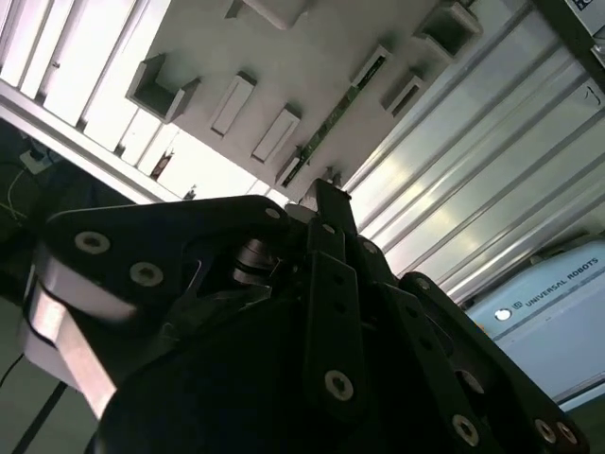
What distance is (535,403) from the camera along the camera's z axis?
8.9cm

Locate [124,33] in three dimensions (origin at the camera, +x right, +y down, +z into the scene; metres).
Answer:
(-0.148, -0.159, 0.310)

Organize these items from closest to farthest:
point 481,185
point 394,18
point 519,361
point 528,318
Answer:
point 394,18, point 481,185, point 528,318, point 519,361

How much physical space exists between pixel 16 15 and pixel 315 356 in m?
0.389

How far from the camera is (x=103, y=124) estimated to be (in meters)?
0.351

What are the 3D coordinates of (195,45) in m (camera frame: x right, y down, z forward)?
(-0.086, -0.145, 0.304)

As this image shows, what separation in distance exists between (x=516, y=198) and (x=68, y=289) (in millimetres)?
398

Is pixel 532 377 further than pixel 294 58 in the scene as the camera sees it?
Yes

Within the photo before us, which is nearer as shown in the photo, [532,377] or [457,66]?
[457,66]

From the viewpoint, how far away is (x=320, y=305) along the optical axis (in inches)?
3.29

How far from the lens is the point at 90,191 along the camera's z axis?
4.171 feet

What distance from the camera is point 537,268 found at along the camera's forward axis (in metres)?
0.378

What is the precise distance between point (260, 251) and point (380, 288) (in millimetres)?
37

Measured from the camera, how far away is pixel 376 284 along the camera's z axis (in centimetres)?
10.8

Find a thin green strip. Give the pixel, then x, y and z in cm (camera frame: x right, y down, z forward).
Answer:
[338, 116], at (3.3, -9.4, 32.7)

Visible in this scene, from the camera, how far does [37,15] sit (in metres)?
0.306

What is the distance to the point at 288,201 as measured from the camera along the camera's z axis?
0.387 m

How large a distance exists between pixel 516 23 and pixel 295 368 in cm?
33.6
